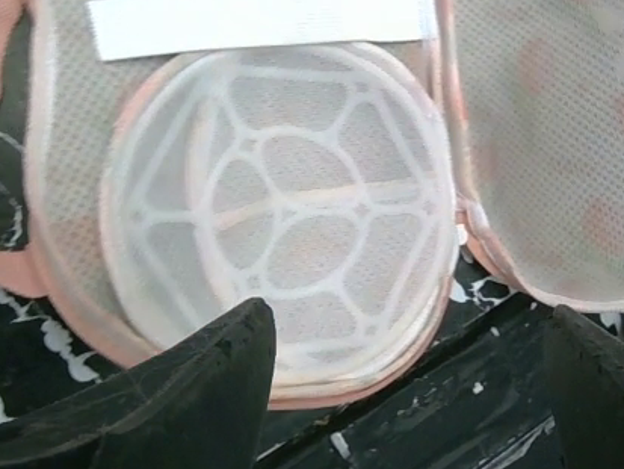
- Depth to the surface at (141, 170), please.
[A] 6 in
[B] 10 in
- B
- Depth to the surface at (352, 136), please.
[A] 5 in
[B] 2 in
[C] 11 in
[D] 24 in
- C
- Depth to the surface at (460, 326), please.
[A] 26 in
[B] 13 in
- B
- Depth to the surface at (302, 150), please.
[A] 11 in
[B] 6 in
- A
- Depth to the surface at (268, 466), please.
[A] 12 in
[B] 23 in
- A
